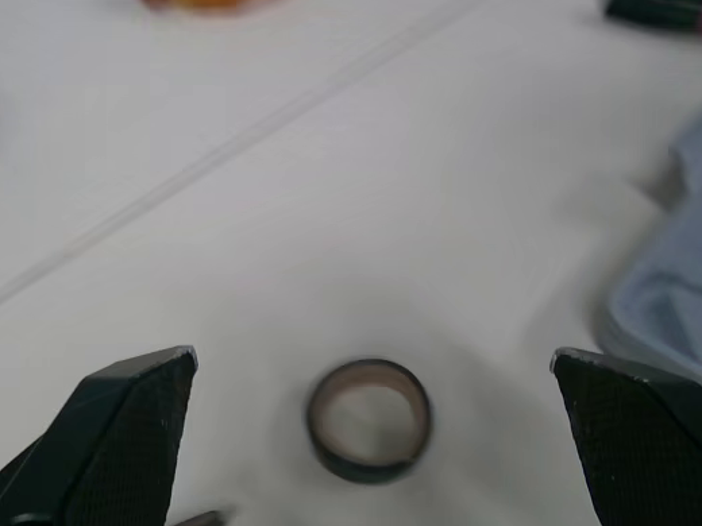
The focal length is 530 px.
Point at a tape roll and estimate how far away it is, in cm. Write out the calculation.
Pixel: (369, 372)
Endpoints: (307, 421), (431, 421)
Size in pixels = 431 − 307 = 124 px
Actual size ≈ 4.0 cm
Distance from the camera = focal length × actual size / size in pixels = 530 × 4.0 / 124 = 17.1 cm
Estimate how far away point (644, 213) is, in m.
0.224
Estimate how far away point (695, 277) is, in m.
0.195
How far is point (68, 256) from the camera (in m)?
0.236
